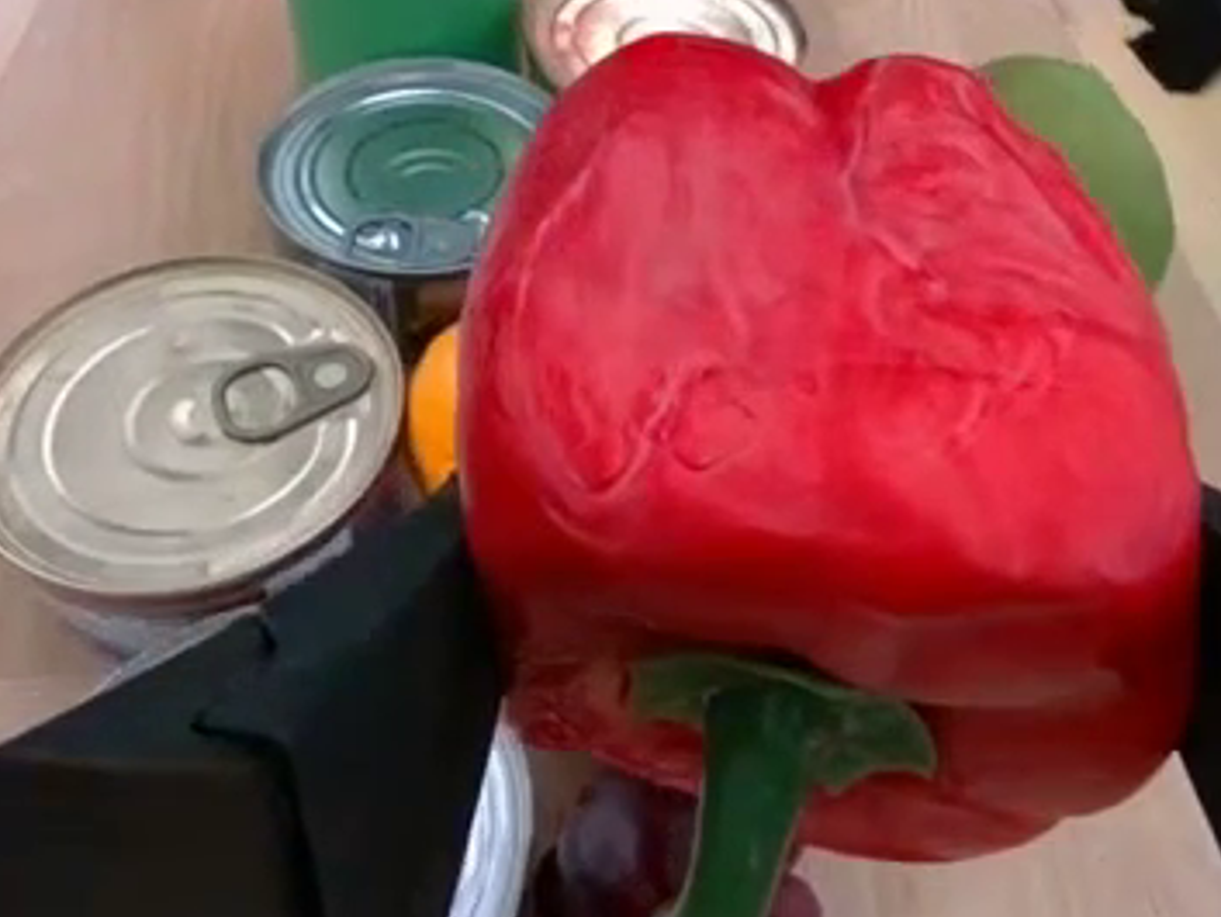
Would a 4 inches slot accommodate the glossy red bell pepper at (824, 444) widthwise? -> yes
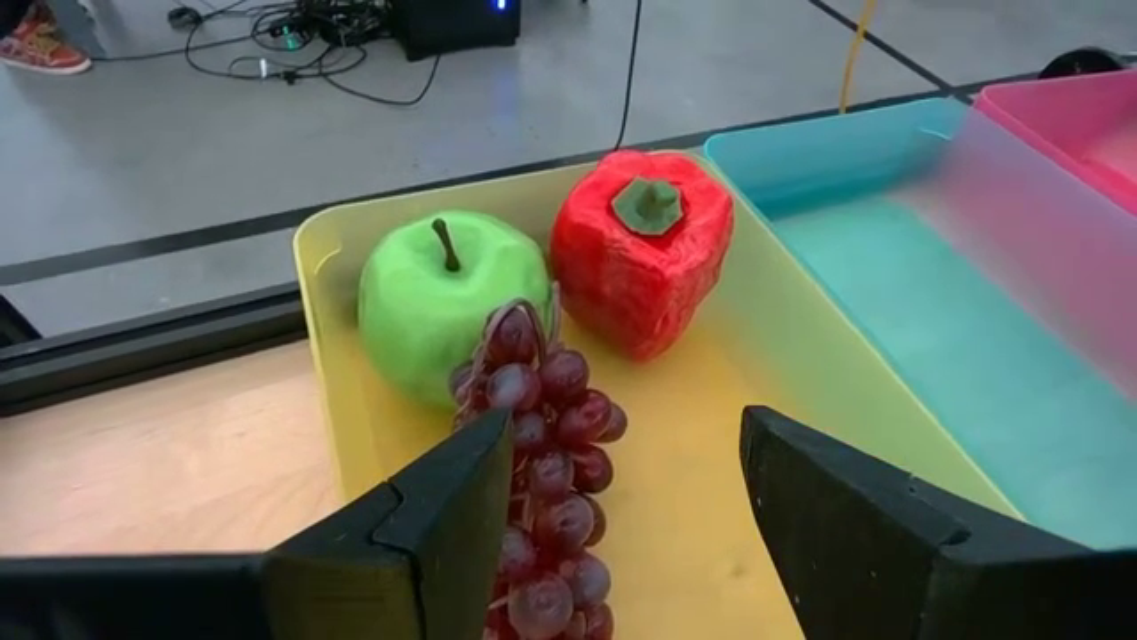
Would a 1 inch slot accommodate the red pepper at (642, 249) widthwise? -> no
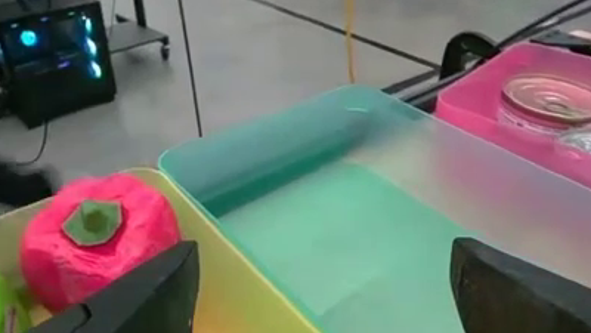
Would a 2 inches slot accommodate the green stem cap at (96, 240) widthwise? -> yes
